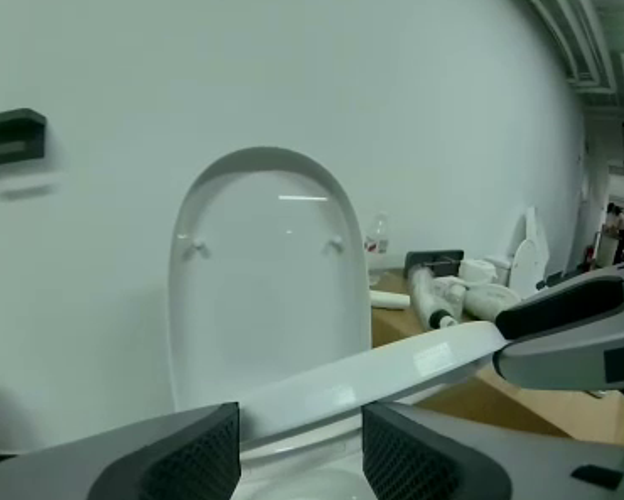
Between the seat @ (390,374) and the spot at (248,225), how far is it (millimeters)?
372 mm
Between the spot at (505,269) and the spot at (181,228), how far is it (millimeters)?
1128 mm
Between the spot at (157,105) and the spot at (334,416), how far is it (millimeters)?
697 mm
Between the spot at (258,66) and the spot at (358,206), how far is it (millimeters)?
498 mm
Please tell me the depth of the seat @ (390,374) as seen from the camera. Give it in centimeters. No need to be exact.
11 cm
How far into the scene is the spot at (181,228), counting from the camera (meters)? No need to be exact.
0.37 m
